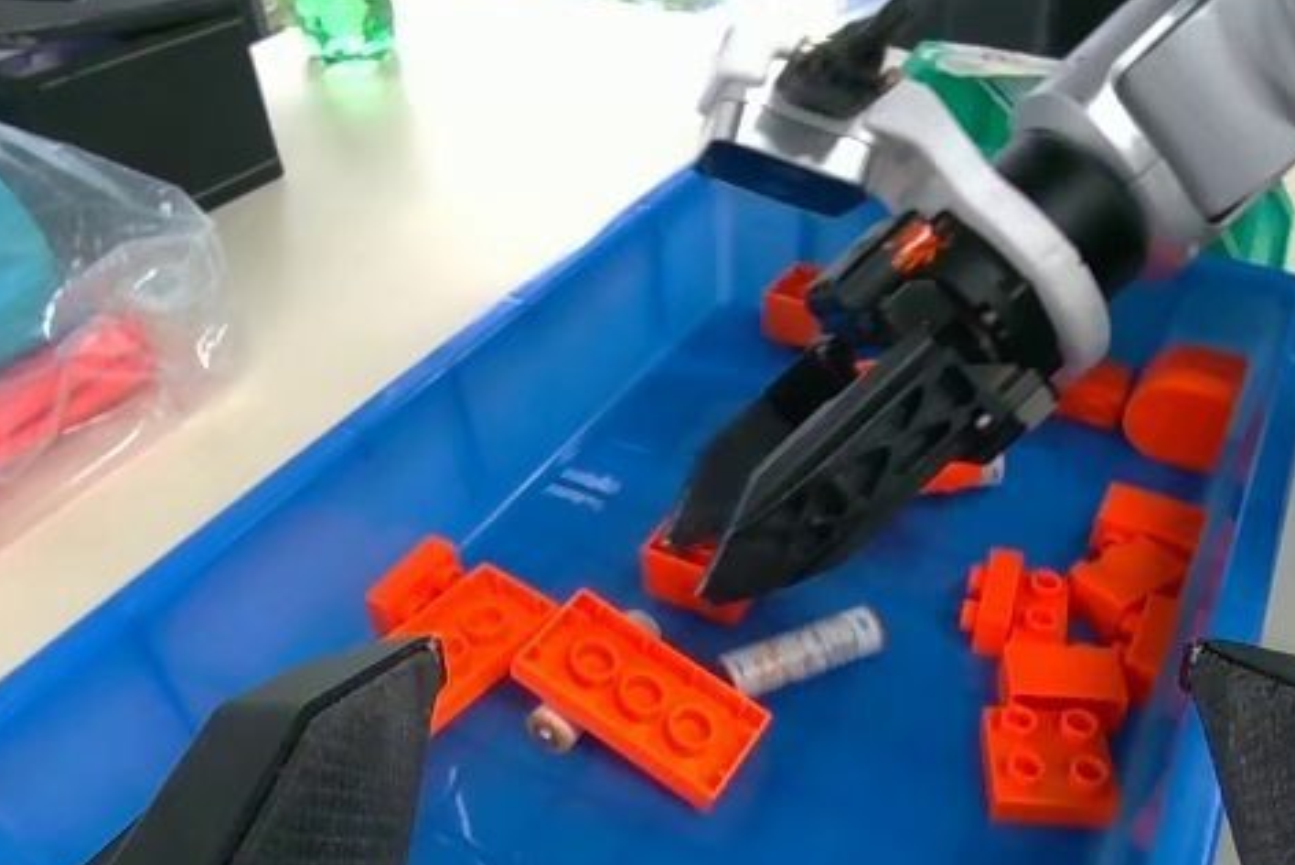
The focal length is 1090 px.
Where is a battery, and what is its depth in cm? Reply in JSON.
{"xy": [761, 668], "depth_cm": 28.4}
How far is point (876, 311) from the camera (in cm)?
25.9
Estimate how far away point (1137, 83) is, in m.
0.242
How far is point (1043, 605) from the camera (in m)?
0.295
